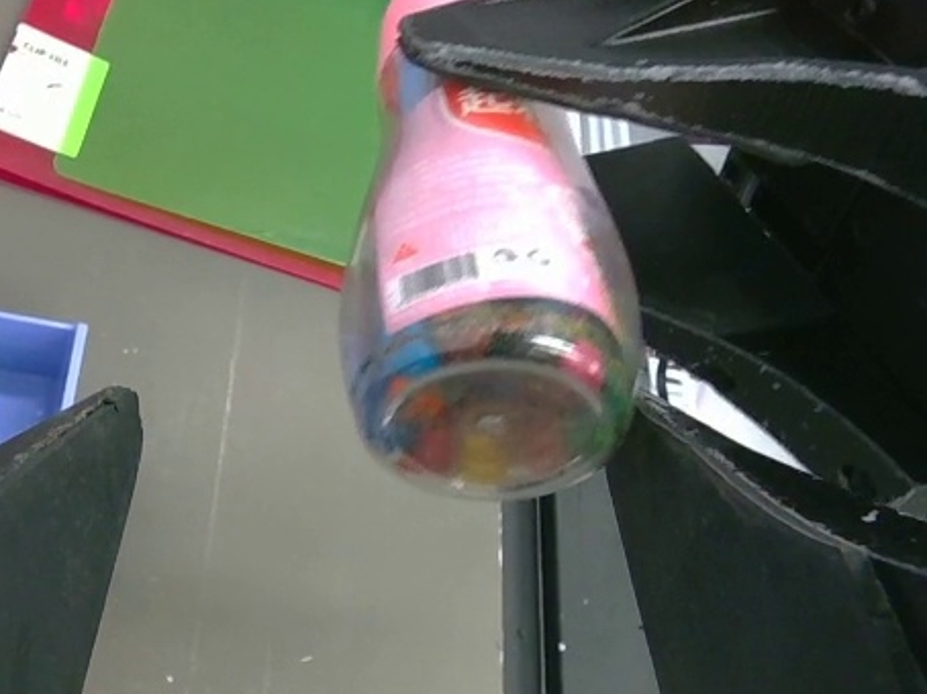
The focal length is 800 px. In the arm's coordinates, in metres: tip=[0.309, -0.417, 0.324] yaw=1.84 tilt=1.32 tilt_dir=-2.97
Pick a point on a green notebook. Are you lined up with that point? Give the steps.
Green notebook: pixel (235, 117)
Going straight down, the gripper lands at: (366, 403)
Offset right in the image ≈ 0.019 m, after correcting for the viewing angle (in raw pixels, the point is left of the landing spot)
Offset up in the image ≈ 0.275 m
Image right, in the arm's axes = (cos(yaw), sin(yaw)) = (cos(1.84), sin(1.84)) = (-0.266, 0.964)
Image up, in the arm's axes = (-sin(yaw), cos(yaw)) = (-0.964, -0.266)
Move = offset right × image right + offset up × image up = 0.019 × (-0.266, 0.964) + 0.275 × (-0.964, -0.266) = (-0.270, -0.055) m
Goal = tip + move = (0.309, -0.417) + (-0.270, -0.055) = (0.039, -0.472) m
Distance to move = √((-0.270)² + (-0.055)²) = 0.276 m
Lined up (within 0.02 m)? 0.276 ≥ 0.02, so no
